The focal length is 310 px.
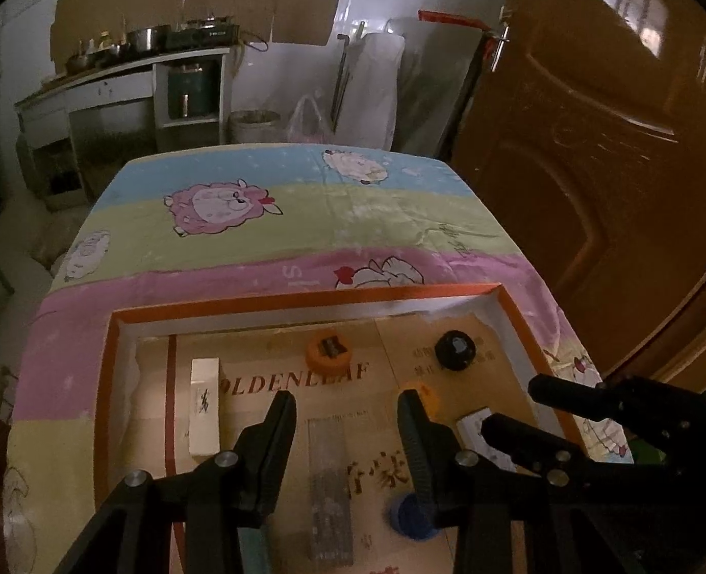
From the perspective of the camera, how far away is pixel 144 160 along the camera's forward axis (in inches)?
14.68

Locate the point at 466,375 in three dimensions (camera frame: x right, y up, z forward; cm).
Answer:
(8.4, -6.4, 21.4)

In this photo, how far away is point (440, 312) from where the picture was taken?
0.248 metres

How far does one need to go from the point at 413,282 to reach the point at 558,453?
19.6 cm

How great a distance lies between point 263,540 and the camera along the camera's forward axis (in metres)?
0.111

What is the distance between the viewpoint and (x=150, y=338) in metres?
0.183

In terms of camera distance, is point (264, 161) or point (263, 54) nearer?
point (264, 161)

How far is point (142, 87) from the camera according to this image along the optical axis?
959 millimetres

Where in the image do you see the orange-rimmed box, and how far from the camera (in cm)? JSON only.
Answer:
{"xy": [108, 369], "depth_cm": 14.1}

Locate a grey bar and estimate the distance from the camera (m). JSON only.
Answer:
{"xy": [330, 502], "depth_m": 0.125}

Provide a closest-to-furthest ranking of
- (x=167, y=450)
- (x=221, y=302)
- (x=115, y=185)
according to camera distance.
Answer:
(x=167, y=450)
(x=221, y=302)
(x=115, y=185)

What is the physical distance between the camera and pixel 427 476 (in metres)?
0.072

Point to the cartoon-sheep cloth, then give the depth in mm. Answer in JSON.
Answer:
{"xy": [302, 216], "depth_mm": 313}

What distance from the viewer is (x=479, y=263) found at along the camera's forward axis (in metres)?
0.323

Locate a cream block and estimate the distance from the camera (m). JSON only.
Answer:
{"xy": [206, 405], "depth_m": 0.148}

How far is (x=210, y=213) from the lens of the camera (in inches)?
11.68

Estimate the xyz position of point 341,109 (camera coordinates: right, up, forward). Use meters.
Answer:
(-0.051, 0.804, 1.255)

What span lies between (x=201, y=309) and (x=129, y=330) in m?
0.058

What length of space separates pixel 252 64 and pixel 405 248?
5.700ft

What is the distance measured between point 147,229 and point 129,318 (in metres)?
0.143

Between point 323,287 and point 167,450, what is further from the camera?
point 323,287
